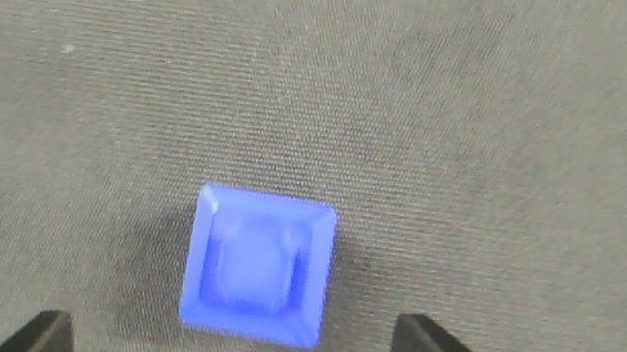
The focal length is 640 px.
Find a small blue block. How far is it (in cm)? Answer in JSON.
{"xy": [259, 256], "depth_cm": 19.3}
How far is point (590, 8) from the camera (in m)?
0.278
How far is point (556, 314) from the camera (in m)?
0.267
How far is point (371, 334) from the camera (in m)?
0.271
